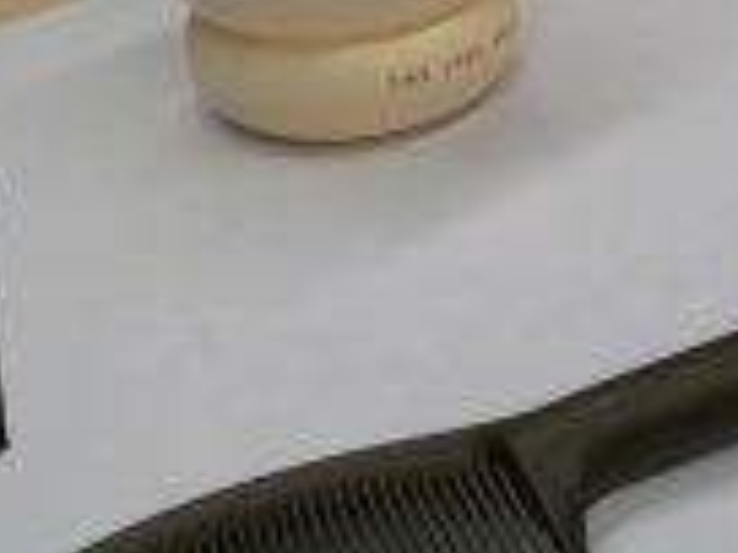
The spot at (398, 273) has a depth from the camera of 28.9 cm.
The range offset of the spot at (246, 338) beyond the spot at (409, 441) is 5.0 cm.
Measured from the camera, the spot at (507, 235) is 29.6 cm away.
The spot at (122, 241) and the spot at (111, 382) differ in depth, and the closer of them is the spot at (111, 382).
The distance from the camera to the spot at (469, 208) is 30.7 cm.
